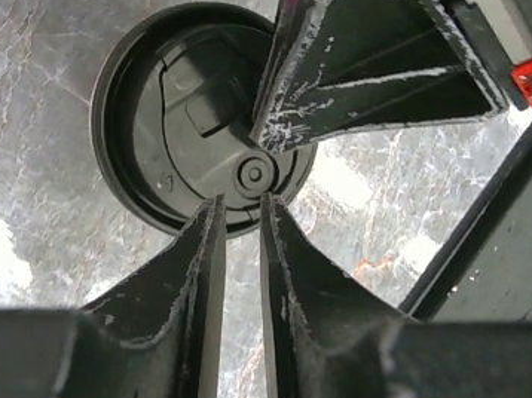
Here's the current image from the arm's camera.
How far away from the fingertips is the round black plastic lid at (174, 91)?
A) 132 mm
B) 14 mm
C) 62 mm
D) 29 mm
C
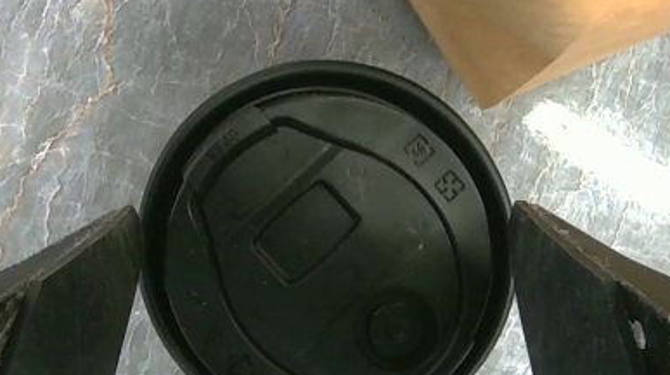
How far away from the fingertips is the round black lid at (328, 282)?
13 mm
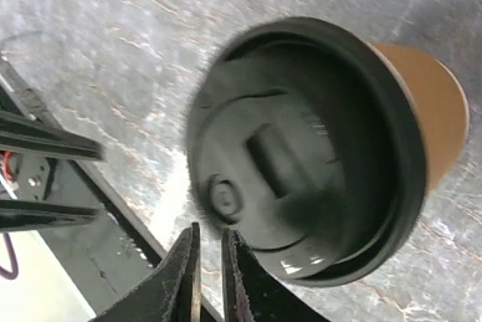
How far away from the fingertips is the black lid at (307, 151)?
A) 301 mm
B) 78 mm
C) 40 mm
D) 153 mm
C
